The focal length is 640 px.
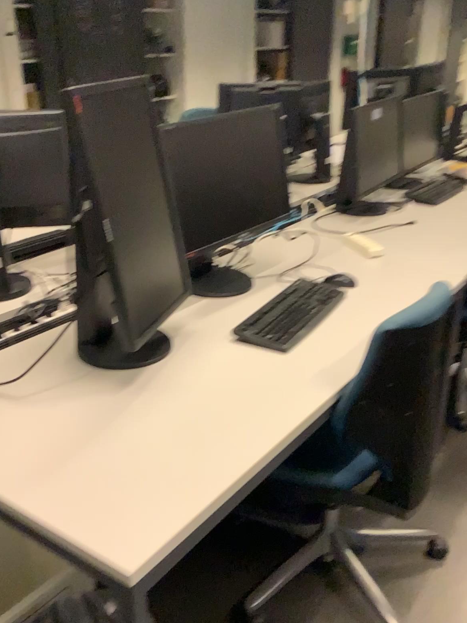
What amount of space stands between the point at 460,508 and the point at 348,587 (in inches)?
23.2

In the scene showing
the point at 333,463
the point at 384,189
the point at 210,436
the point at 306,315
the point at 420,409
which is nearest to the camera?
the point at 210,436

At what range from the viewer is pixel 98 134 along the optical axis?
1.36 m

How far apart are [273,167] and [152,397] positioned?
3.21 feet

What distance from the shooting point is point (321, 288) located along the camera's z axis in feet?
6.74

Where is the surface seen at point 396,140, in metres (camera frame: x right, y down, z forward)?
(0.83, -0.87, 3.26)

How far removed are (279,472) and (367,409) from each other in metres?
0.36

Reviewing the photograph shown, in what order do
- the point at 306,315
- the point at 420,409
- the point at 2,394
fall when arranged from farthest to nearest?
the point at 306,315 > the point at 420,409 > the point at 2,394

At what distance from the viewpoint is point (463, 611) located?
1.77 m

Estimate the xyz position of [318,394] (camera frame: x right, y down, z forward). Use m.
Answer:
(0.20, 0.19, 1.47)

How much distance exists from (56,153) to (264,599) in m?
1.47

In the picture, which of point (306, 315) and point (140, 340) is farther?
point (306, 315)

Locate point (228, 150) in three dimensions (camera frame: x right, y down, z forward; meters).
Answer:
(-0.02, -0.49, 1.95)

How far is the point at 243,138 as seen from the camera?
1997mm

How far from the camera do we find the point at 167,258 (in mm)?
1741

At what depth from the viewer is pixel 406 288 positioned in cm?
210

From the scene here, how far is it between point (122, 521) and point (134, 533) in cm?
4

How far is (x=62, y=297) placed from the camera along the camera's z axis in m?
2.02

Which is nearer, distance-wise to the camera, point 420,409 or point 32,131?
point 420,409

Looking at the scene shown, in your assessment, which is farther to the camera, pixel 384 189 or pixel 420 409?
pixel 384 189

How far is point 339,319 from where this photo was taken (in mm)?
1857

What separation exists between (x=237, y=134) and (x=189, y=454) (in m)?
1.11

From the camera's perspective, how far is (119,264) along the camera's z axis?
4.83 feet
